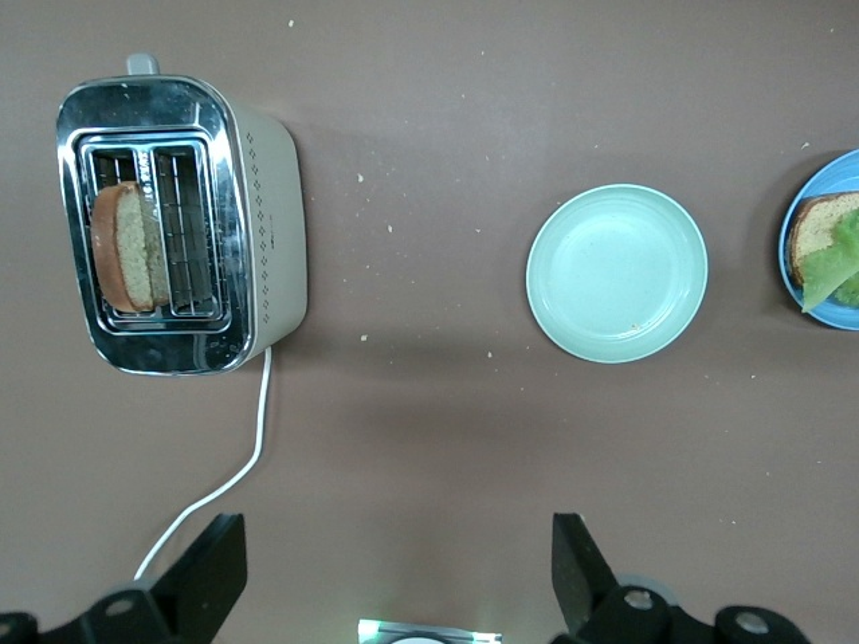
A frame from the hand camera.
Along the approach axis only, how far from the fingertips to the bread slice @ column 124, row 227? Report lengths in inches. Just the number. 9.6
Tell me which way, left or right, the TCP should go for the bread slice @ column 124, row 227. left
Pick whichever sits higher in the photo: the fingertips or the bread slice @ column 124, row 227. the bread slice @ column 124, row 227
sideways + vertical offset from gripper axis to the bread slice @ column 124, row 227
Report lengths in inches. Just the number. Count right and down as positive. [-9.0, -4.7]
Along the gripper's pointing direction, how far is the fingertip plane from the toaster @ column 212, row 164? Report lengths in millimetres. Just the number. 267
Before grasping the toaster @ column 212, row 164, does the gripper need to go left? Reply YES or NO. YES
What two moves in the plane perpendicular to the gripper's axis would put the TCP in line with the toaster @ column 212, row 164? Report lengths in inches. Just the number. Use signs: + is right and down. [-6.6, -6.7]
